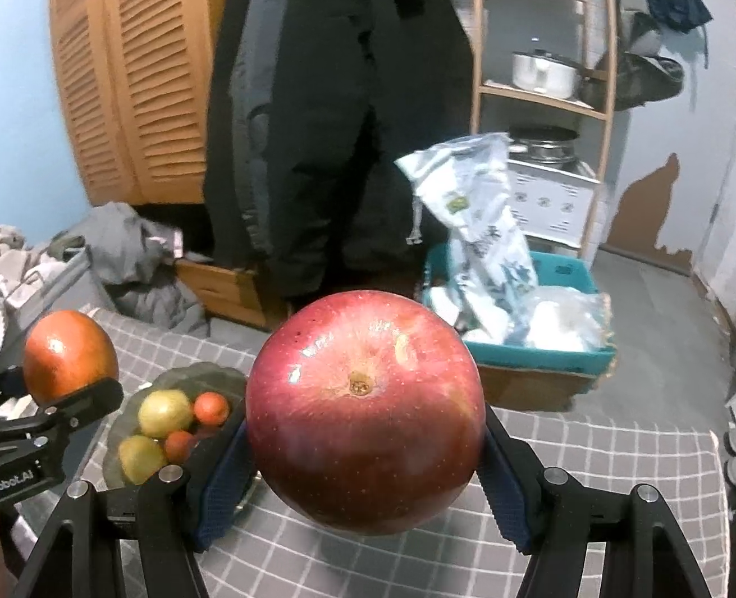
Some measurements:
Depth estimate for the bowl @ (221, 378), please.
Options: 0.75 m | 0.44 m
0.44 m
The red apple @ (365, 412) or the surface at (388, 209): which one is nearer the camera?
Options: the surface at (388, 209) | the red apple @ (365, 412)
the red apple @ (365, 412)
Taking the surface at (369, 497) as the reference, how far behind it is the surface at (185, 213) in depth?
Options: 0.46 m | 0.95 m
0.95 m
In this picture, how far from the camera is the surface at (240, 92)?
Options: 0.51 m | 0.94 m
0.51 m
